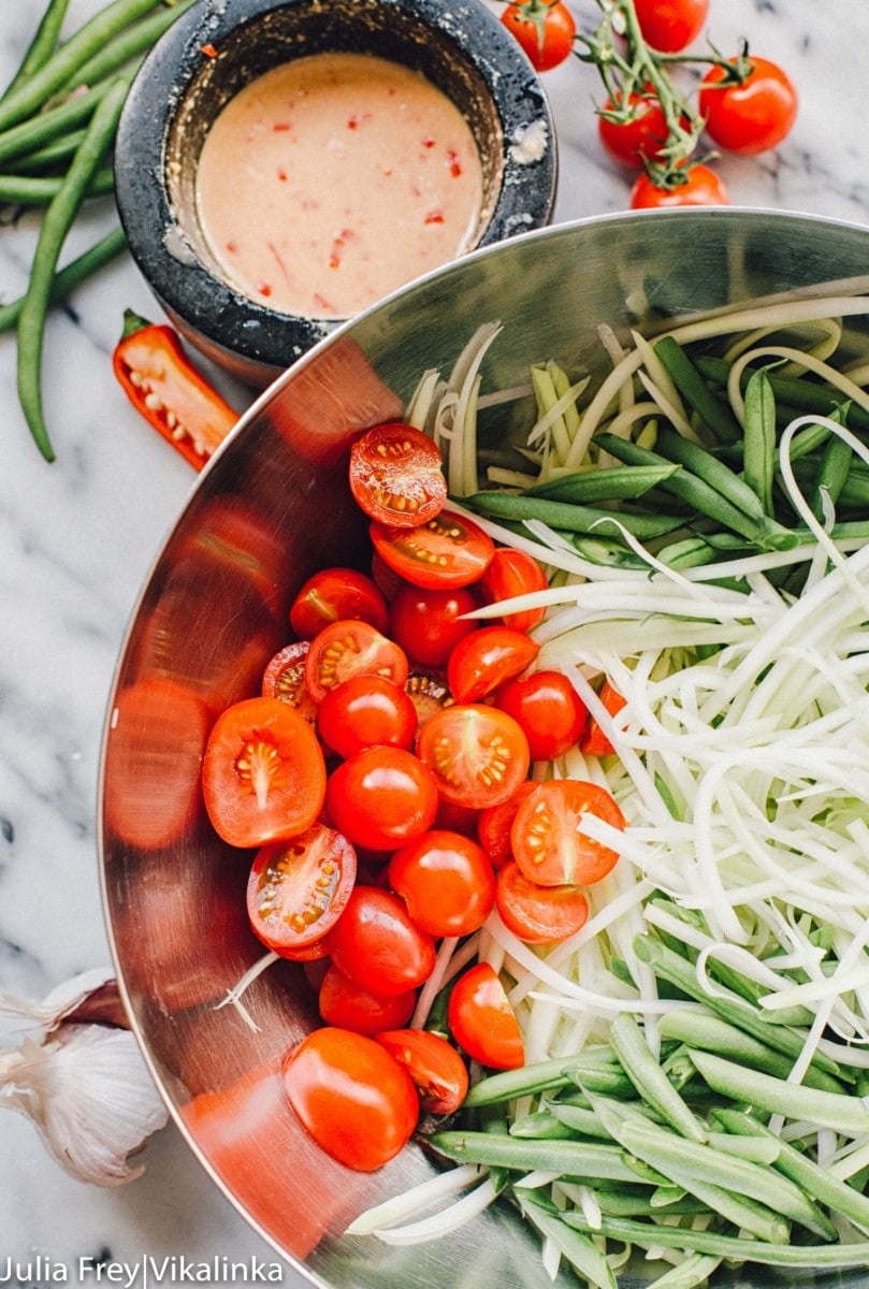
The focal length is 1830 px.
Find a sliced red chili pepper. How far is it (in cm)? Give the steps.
Pixel: (171, 389)
Edges: (124, 312), (214, 450)
Span in the image = sqrt((214 - 124)**2 + (450 - 312)**2) = 165 px
Physical span ~ 4.6 cm
Distance from the camera = focal length * physical span / span in the image = 1830 * 4.6 / 165 = 51.0 cm
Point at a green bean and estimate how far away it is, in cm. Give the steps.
Pixel: (49, 260)
Edges: (39, 449), (119, 80)
Span in the image = sqrt((119 - 39)**2 + (449 - 80)**2) = 378 px
Physical span ~ 10.6 cm
Distance from the camera = focal length * physical span / span in the image = 1830 * 10.6 / 378 = 51.3 cm
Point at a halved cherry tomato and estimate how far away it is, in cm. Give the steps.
Pixel: (351, 1096)
Edges: (303, 1039), (397, 1153)
Span in the image = sqrt((397 - 303)**2 + (1153 - 1039)**2) = 148 px
Physical span ~ 3.6 cm
Distance from the camera = focal length * physical span / span in the image = 1830 * 3.6 / 148 = 44.5 cm
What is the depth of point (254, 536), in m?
0.450
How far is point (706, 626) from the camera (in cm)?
47.4
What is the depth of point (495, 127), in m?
0.487
